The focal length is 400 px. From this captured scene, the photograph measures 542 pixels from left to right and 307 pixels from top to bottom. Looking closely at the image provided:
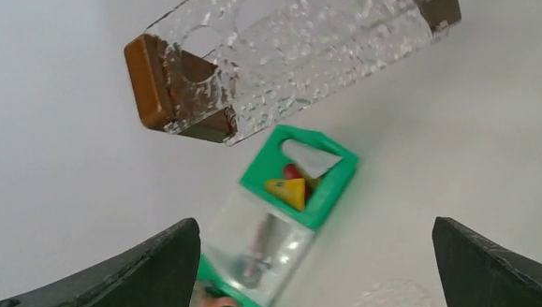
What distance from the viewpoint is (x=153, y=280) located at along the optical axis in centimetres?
10.9

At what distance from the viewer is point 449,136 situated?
475mm

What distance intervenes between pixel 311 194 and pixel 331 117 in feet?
0.664

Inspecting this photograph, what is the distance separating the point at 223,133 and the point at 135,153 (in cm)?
51.2

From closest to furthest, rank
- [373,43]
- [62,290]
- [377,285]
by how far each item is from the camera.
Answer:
[62,290] → [373,43] → [377,285]

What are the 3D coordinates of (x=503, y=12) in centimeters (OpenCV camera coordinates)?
(31.7, -19.3, 52.5)

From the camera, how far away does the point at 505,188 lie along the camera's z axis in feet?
1.233

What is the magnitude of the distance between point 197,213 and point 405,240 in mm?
491

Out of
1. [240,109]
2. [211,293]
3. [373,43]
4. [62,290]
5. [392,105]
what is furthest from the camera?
[392,105]

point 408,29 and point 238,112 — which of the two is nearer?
point 408,29

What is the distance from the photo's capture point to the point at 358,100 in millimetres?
687

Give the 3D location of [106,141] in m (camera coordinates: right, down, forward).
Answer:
(-0.283, -0.019, 0.740)

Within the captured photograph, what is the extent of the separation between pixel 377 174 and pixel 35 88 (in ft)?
1.800

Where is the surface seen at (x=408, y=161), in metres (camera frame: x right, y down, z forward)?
(0.179, 0.010, 0.507)

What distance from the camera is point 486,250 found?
100mm

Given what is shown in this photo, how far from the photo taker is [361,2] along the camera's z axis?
199mm

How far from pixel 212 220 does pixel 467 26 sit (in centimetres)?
58.7

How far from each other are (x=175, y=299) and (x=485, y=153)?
398mm

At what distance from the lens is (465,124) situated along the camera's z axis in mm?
465

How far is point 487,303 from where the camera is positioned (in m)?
0.093

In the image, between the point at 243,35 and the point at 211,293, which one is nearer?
the point at 243,35

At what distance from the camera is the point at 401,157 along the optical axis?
52.2 cm

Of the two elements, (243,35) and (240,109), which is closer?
(243,35)
